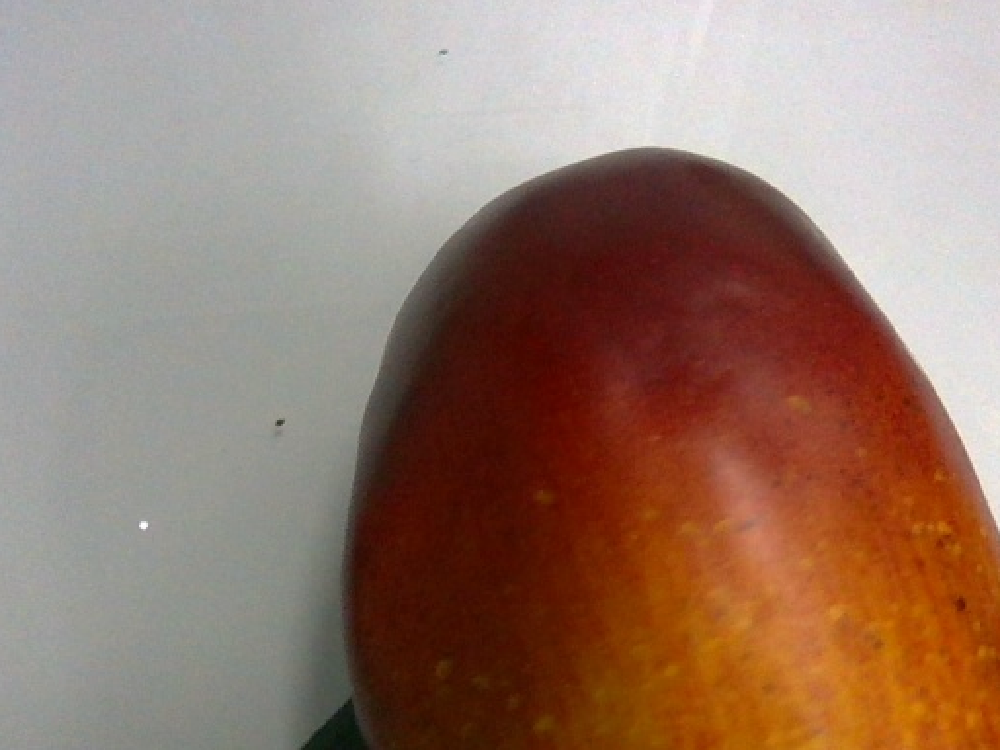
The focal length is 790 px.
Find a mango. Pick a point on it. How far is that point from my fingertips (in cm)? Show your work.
Where the fingertips would meet: at (677, 652), depth ≈ 10.0 cm
Mango: at (708, 577), depth ≈ 5.8 cm
Ahead = object depth - fingertip depth = 5.8 - 10.0 = -4.2 cm
Right of the fingertips ≈ -0.1 cm
Down from the fingertips ≈ -1.5 cm
Straight-line distance = √(ahead² + right² + down²) = √((-4.2)² + (-0.1)² + (-1.5)²) = 4.5 cm
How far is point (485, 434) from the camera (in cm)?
6.4
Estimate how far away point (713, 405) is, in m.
0.062
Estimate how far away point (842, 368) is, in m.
0.067
